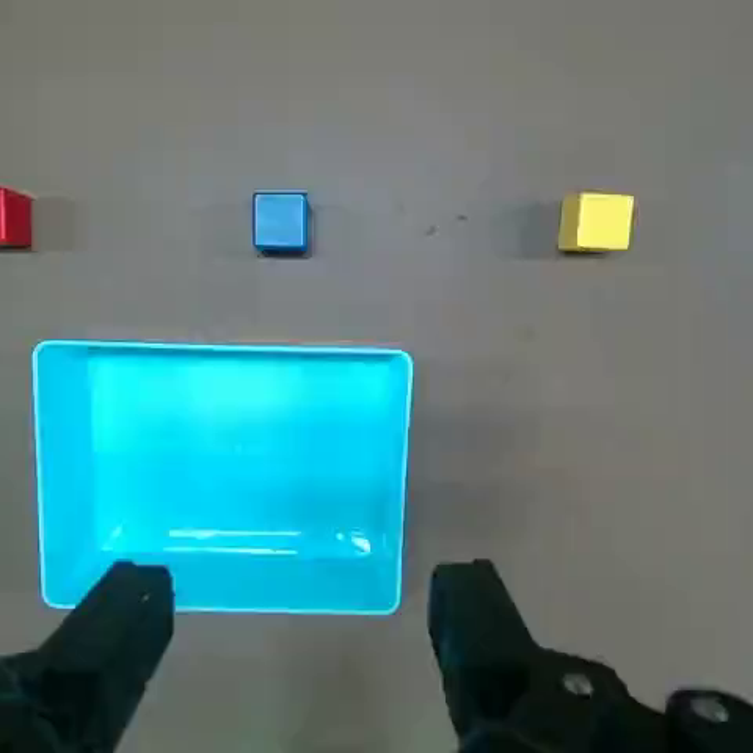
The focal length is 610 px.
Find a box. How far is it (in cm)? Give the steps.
Pixel: (220, 469)
Edge pixels: (217, 613), (223, 346)
Size in pixels = √((223 - 217)² + (613 - 346)²) = 267 px
Physical size ≈ 25.2 cm
Depth = focal length · physical size / size in pixels = 610 · 25.2 / 267 = 57.6 cm
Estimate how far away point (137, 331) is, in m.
0.604
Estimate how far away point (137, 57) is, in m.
0.566
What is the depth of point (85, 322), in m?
0.602
